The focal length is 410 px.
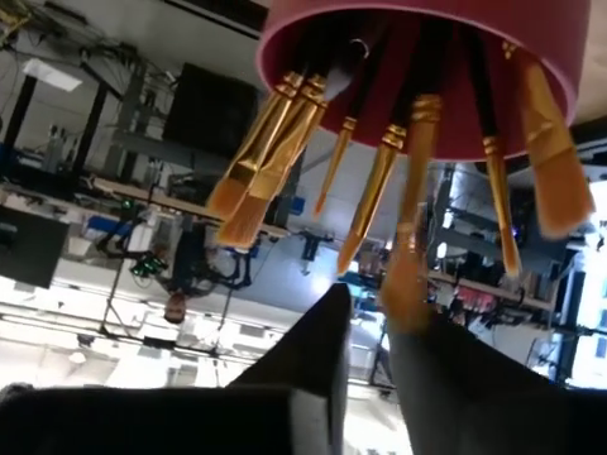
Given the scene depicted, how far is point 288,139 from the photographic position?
114 mm

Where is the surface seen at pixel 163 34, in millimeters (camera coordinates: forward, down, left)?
(2199, -1013, 731)

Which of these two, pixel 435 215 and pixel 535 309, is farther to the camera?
pixel 535 309

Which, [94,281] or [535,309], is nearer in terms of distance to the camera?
[535,309]

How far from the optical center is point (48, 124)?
4091 millimetres

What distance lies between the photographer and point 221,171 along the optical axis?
8.851 ft

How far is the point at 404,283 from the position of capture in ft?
0.262

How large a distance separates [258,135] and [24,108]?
3453mm

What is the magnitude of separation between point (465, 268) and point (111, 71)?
9.959 feet

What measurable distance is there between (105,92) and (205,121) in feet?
2.913

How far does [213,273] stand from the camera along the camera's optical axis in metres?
3.518

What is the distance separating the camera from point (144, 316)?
4306 millimetres

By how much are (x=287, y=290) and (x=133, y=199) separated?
235.1cm

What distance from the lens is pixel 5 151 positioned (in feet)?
9.214

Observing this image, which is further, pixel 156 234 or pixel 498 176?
pixel 156 234

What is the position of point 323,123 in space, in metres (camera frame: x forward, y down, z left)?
(0.129, -0.033, -0.006)

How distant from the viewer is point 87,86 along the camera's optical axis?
3027 mm
